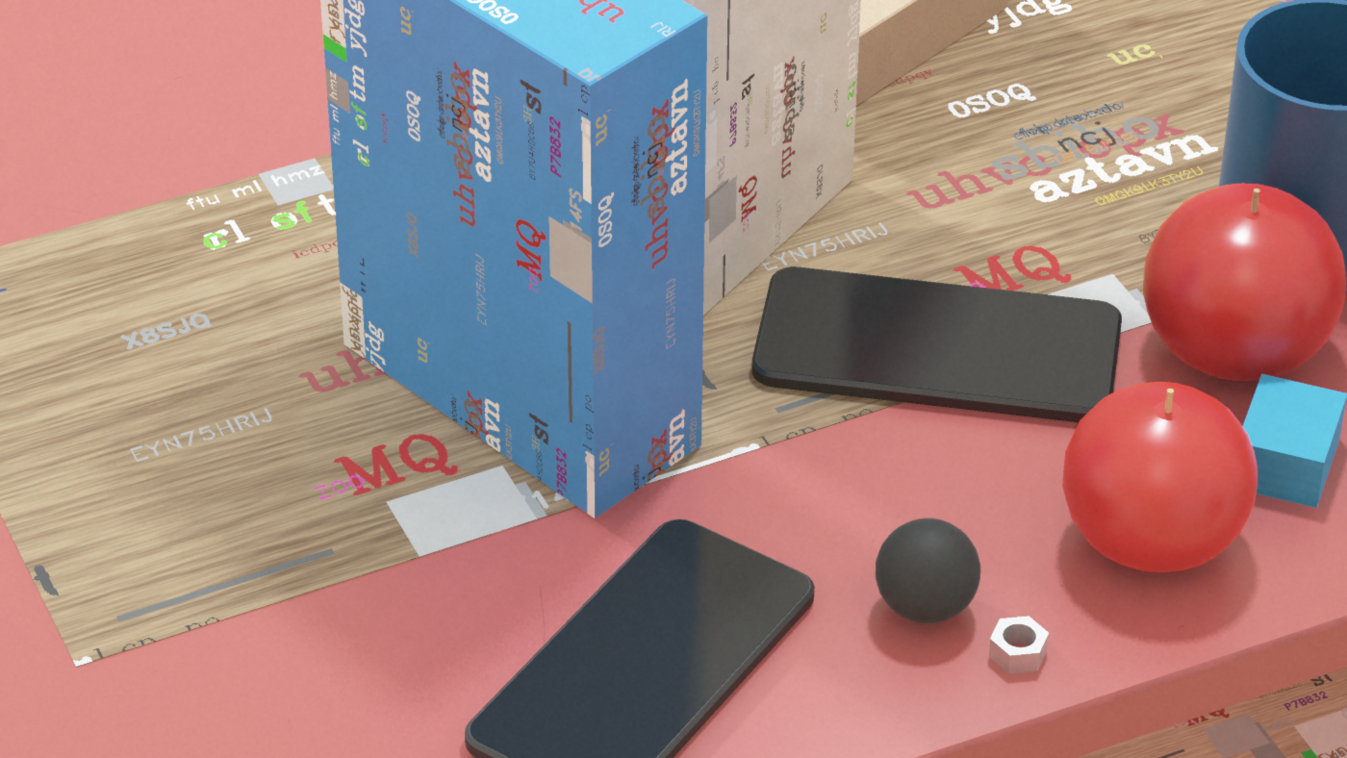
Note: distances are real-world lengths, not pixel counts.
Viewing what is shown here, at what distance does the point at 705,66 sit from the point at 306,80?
35.2 cm

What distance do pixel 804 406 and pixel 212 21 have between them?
14.53 inches

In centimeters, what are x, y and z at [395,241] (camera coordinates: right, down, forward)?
(-10.9, -5.4, 149.6)

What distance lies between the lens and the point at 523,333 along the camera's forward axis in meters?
1.46

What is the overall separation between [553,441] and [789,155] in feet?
0.60

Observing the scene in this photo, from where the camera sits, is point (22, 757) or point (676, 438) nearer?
point (22, 757)

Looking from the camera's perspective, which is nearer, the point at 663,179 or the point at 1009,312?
the point at 663,179

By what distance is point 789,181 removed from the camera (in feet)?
5.24

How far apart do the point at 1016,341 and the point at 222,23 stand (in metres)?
0.41

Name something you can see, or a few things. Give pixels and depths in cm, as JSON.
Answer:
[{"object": "phone", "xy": [936, 343], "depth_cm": 155.6}, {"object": "ball", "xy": [927, 570], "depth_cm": 142.1}]

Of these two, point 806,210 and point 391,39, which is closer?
point 391,39

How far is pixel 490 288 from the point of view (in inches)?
57.56

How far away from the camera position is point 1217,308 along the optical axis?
1.50 metres

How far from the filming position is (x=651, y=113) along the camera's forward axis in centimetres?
138.5

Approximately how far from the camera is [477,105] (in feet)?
4.62

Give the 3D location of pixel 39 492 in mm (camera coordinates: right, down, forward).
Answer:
(-248, 45, 1499)

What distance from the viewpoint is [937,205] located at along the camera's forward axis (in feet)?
5.37

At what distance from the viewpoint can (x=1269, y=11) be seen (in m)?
1.58
